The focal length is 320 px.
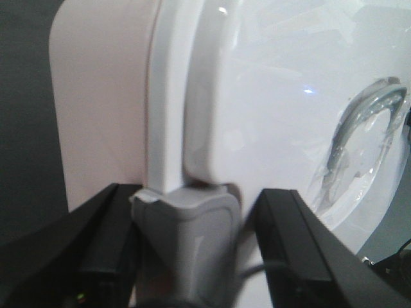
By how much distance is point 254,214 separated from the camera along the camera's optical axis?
0.364ft

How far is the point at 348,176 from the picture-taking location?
204 mm

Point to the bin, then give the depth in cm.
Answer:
(269, 97), 10.2 cm

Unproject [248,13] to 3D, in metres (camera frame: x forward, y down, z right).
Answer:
(0.082, -0.033, 0.013)

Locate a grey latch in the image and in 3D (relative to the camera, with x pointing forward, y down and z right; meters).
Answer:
(186, 237), at (0.085, 0.026, -0.003)

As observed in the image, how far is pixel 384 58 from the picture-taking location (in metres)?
0.167

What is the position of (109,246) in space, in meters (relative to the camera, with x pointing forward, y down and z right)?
(0.079, 0.027, -0.022)

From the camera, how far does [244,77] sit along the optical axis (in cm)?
8.8

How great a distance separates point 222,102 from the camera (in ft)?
0.276

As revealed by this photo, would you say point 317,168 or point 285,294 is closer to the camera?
point 285,294

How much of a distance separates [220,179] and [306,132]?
0.062 m

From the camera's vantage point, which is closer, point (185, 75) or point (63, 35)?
point (185, 75)

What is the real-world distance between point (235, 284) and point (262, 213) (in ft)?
0.120

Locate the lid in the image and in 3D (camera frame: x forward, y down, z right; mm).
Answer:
[366, 141], at (195, 1, 103)

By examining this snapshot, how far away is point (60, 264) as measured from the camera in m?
0.068

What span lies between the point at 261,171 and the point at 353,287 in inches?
2.04

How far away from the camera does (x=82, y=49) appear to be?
0.316ft

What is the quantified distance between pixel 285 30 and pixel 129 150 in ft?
0.195

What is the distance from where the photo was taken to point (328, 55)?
0.125 m

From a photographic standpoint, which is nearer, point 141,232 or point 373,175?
point 141,232
